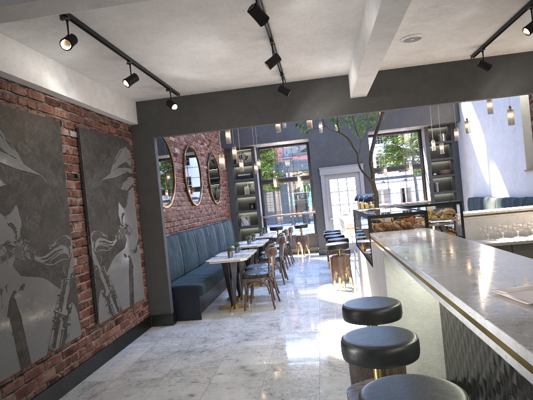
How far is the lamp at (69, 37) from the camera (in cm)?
329.4
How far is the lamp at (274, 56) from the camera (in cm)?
423.4
